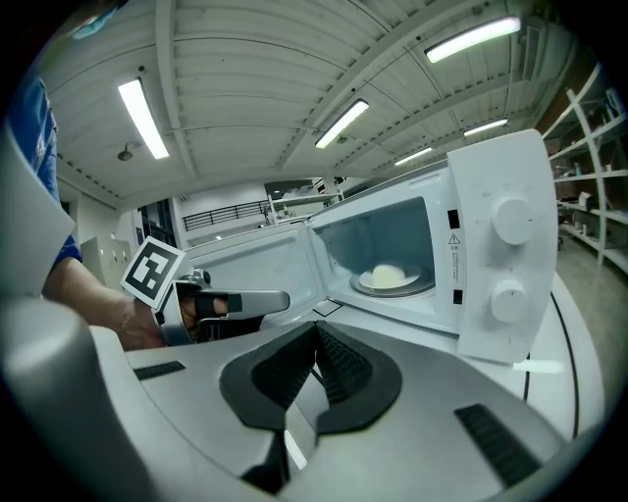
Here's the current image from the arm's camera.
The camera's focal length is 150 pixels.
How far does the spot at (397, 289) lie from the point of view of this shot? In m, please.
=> 0.272 metres
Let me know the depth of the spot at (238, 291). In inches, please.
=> 5.7 inches
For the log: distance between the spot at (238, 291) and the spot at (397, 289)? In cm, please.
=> 28.1 centimetres
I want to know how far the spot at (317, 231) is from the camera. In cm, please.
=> 40.1 centimetres
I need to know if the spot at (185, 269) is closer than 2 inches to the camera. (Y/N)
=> N
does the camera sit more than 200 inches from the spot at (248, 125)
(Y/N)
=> N
